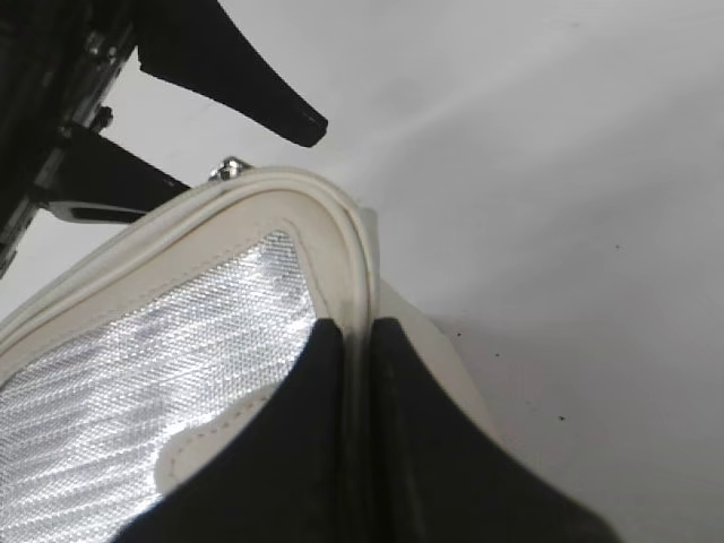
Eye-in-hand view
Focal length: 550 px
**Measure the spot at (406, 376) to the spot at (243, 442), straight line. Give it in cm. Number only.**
2.9

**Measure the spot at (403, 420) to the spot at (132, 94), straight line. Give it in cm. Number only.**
38.0

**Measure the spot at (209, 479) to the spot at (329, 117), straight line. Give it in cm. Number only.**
26.0

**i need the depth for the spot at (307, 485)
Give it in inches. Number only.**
2.6

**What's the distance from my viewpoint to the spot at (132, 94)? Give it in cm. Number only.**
39.3

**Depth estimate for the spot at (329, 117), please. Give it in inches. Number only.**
12.1

